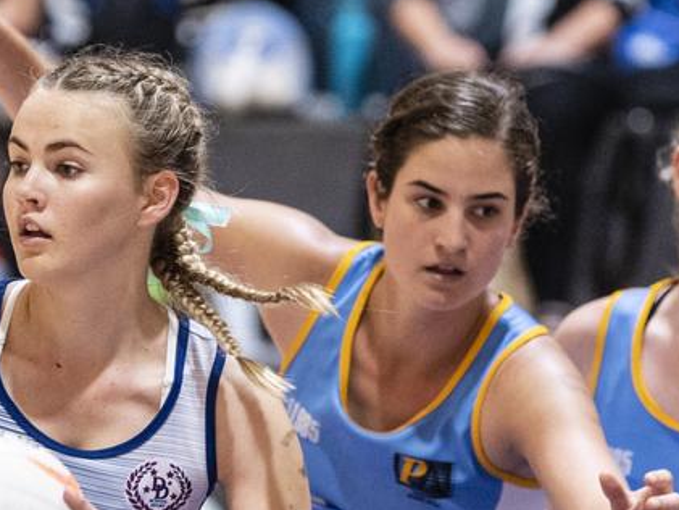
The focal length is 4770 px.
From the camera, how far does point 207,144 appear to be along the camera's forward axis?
5.24 m

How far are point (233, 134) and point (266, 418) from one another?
29.6ft

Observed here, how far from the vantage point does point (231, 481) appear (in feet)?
16.2

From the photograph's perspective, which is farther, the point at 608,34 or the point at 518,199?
the point at 608,34

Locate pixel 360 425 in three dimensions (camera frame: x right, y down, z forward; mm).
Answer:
(26, 210, 5903)

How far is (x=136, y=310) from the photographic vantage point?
16.2ft

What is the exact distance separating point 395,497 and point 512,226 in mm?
364

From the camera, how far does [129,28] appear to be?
1365 centimetres

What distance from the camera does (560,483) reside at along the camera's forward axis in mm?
5462

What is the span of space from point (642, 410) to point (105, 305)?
64.4 inches

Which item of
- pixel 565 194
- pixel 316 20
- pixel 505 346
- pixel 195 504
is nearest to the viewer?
pixel 195 504

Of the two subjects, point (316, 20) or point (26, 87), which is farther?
point (316, 20)

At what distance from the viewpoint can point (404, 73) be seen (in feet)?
52.1

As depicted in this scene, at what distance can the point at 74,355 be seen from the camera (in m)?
4.86

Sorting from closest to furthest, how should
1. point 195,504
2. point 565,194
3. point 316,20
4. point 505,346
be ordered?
point 195,504 < point 505,346 < point 565,194 < point 316,20

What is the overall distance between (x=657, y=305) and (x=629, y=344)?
10cm

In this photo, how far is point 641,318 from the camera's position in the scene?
650 centimetres

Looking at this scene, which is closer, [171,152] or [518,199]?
[171,152]

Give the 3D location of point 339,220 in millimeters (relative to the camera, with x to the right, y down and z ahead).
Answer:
(0, -100, 13729)

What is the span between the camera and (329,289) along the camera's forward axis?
6.12 m

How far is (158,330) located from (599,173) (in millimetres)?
8274

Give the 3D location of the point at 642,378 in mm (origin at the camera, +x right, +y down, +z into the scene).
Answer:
(409, 166, 6424)

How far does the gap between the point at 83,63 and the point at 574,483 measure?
2.72 ft
